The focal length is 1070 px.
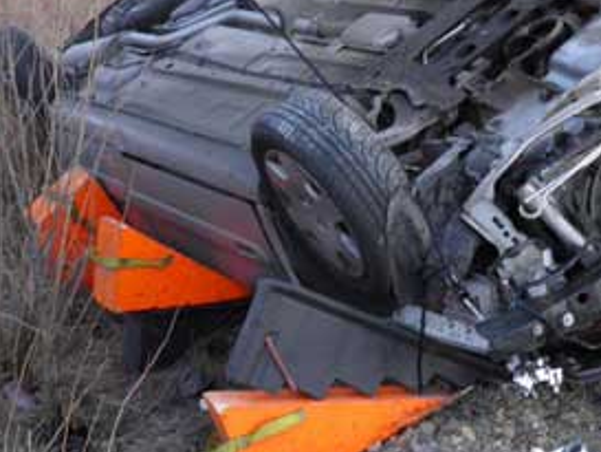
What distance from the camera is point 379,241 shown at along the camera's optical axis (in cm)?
258

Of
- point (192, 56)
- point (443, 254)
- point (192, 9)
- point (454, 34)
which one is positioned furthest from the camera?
point (192, 9)

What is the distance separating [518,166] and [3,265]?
1.60 m

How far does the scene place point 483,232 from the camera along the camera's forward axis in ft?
8.70

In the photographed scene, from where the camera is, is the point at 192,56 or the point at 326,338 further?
the point at 192,56

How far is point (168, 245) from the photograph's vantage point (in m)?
3.59

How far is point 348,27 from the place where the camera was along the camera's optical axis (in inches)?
138

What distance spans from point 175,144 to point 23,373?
2.86 feet

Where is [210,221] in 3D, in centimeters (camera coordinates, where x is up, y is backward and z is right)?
(1, -322, -27)

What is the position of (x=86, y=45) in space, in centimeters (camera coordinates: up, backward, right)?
(79, -465, -94)

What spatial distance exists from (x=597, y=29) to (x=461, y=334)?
35.0 inches

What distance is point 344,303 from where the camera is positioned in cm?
281

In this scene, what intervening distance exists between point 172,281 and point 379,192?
1.12 meters

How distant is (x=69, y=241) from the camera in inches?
137

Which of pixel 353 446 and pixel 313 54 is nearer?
pixel 353 446

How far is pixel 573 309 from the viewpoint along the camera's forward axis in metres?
2.67

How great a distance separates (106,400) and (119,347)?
0.45 m

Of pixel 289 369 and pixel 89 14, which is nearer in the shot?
pixel 289 369

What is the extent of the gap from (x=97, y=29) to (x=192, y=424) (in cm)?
194

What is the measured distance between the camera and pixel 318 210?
2.67 metres

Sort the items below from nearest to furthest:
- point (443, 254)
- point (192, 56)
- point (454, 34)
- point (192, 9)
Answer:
point (443, 254)
point (454, 34)
point (192, 56)
point (192, 9)

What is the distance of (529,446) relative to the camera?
9.27 feet

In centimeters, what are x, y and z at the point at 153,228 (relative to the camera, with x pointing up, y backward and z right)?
(-1, -362, -50)
